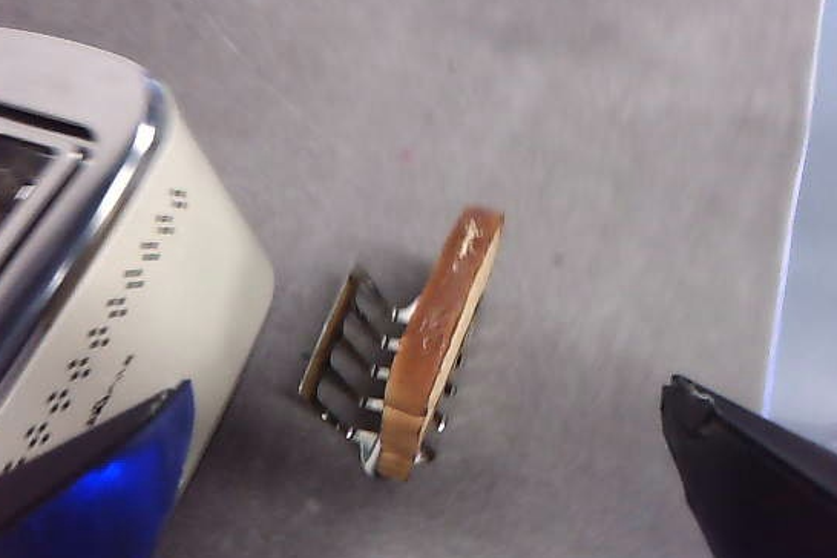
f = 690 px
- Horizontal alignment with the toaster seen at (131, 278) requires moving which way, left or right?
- left
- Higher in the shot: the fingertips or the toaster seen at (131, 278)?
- the toaster seen at (131, 278)
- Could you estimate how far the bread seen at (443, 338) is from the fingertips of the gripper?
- 13.7 cm
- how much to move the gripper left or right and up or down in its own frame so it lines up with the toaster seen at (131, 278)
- left 12.3 cm, then down 3.5 cm
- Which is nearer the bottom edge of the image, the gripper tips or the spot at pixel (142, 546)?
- the spot at pixel (142, 546)
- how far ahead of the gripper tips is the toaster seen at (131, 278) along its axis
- 15.0 cm
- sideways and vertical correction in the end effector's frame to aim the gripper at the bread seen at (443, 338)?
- right 0.5 cm, then down 5.0 cm
